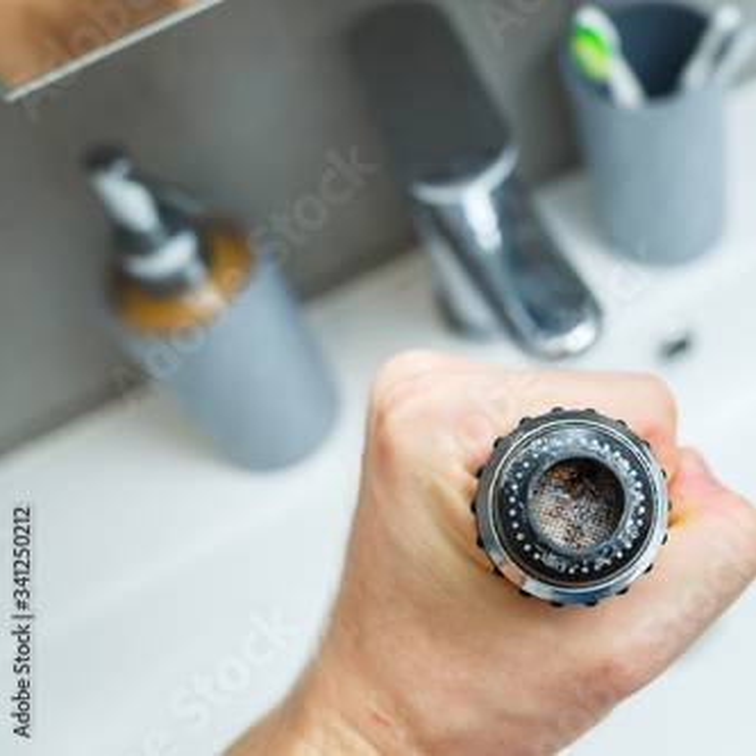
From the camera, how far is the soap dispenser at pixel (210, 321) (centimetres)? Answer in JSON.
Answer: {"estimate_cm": 60.6}
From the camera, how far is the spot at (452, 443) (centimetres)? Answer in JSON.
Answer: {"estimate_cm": 50.0}
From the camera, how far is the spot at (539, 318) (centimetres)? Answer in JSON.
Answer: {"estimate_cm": 62.6}
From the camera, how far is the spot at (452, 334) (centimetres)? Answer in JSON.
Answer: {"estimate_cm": 73.4}
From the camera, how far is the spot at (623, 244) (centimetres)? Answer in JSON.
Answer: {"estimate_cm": 73.4}
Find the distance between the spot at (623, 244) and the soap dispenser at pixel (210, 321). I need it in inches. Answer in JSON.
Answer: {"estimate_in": 8.7}
